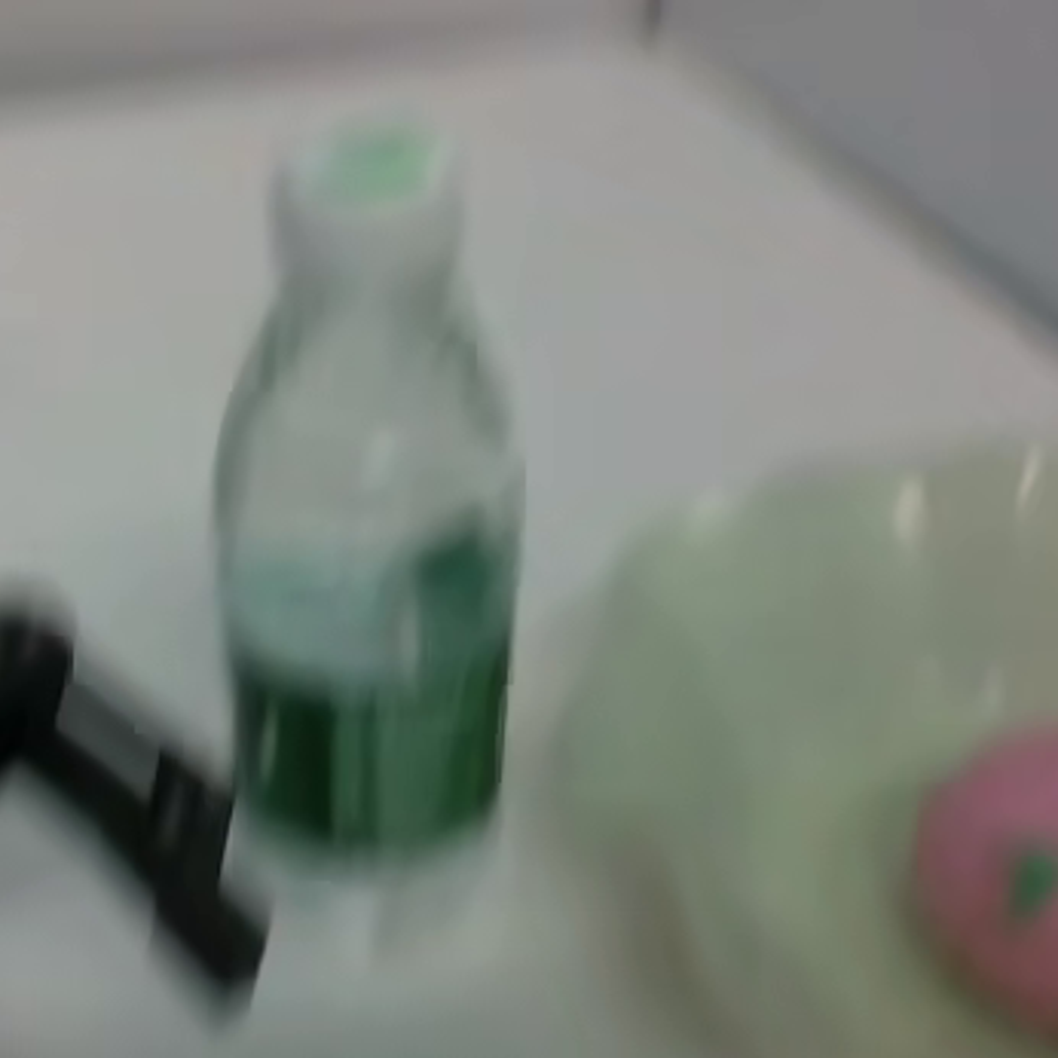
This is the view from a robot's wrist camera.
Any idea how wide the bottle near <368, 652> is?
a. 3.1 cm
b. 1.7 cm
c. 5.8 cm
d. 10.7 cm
c. 5.8 cm
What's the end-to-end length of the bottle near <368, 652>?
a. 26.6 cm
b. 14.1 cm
b. 14.1 cm
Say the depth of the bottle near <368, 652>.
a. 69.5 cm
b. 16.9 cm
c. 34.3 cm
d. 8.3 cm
c. 34.3 cm
